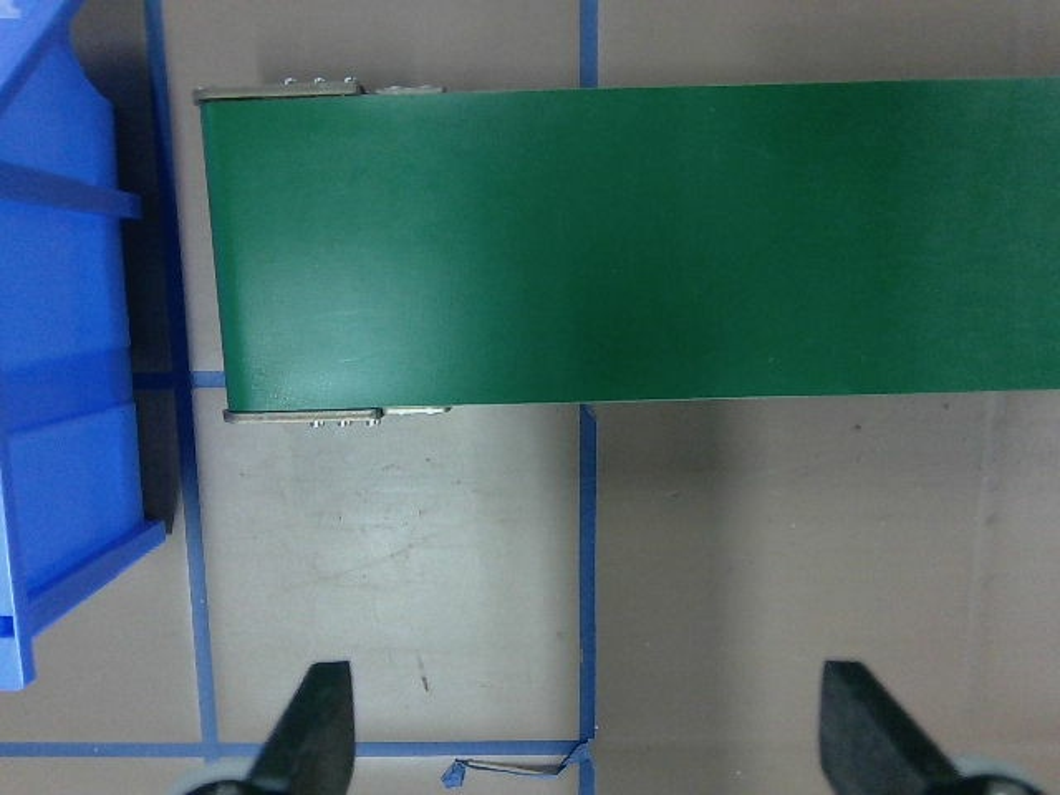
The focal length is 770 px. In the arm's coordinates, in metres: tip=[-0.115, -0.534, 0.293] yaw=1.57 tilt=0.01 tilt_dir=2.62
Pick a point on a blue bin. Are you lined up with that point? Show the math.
Blue bin: pixel (75, 529)
Going straight down, the gripper lands at: (556, 443)
Offset right in the image ≈ -0.246 m
Offset up in the image ≈ -0.027 m
Image right, in the arm's axes = (cos(yaw), sin(yaw)) = (cos(1.57), sin(1.57)) = (0.001, 1.000)
Image up, in the arm's axes = (-sin(yaw), cos(yaw)) = (-1.000, 0.001)
Move = offset right · image right + offset up · image up = -0.246 · (0.001, 1.000) + (-0.027) · (-1.000, 0.001) = (0.027, -0.246) m
Goal = tip + move = (-0.115, -0.534) + (0.027, -0.246) = (-0.088, -0.780) m
Length of the move = √(0.027² + (-0.246)²) = 0.247 m
Lined up (within 0.02 m)? 0.247 ≥ 0.02, so no
